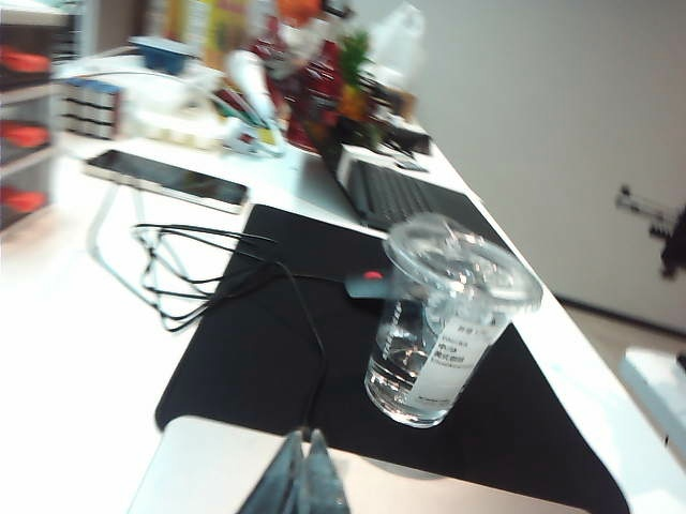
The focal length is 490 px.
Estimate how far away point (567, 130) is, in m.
2.491
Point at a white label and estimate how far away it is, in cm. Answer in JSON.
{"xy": [463, 342], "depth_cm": 26.8}
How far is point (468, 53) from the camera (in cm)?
232.0
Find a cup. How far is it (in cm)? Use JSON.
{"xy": [458, 286], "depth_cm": 25.3}
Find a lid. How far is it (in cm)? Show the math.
Location: (434, 251)
Endpoints: (390, 229), (539, 303)
Apparent size = √((539 - 390)² + (303 - 229)²) = 166 px
Physical size ≈ 9.2 cm
Depth = focal length × physical size / apparent size = 490 × 9.2 / 166 = 27.2 cm
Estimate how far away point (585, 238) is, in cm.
275.0
